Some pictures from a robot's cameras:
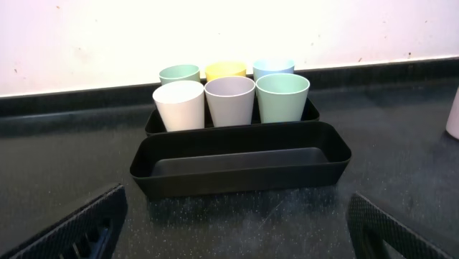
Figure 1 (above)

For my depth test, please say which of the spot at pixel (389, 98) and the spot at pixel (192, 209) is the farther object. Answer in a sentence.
The spot at pixel (389, 98) sits farther back.
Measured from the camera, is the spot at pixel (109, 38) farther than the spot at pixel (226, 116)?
Yes.
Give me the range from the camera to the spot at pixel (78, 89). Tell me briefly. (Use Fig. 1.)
About 0.494 meters.
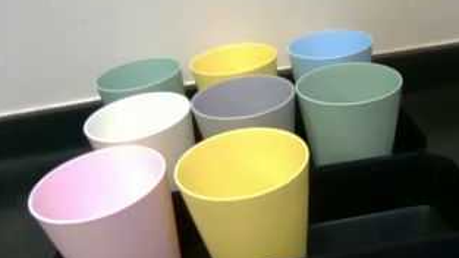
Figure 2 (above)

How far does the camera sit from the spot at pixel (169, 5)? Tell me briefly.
About 0.466 meters.
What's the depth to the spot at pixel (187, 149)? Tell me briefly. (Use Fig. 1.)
Depth: 0.342 meters.
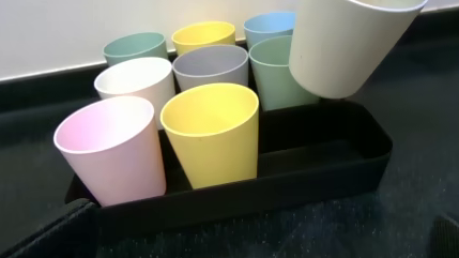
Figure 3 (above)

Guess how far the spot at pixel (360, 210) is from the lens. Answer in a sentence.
I'd estimate 0.271 meters.
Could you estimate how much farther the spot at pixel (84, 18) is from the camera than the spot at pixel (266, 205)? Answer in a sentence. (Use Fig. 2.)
It's 0.240 meters farther away.
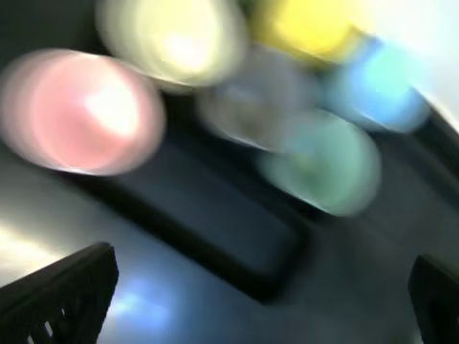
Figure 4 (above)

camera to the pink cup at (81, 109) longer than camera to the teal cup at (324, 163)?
No.
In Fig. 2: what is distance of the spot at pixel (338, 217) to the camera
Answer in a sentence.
I'd estimate 0.336 meters.
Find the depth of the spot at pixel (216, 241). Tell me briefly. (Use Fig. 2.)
Estimated at 0.251 meters.
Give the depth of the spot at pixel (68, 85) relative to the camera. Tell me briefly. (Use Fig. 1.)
Looks like 0.490 meters.
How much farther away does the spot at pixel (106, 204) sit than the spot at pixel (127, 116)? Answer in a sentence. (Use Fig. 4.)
The spot at pixel (106, 204) is farther by 0.066 meters.
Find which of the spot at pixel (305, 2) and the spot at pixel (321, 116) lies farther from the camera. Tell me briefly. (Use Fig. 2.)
The spot at pixel (305, 2).
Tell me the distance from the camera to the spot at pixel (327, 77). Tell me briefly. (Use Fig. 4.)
0.257 meters.
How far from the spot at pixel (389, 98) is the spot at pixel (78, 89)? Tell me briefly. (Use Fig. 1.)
approx 0.636 meters
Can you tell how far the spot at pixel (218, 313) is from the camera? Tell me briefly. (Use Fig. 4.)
Roughly 0.303 meters from the viewpoint.
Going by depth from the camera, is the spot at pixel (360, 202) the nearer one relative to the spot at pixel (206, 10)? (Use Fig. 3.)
Yes.
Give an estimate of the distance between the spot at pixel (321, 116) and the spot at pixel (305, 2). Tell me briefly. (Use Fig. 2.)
About 0.179 meters, straight-line.
